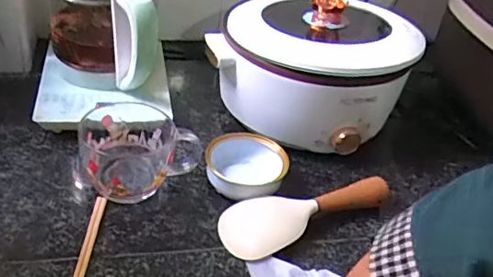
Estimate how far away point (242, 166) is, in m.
0.612
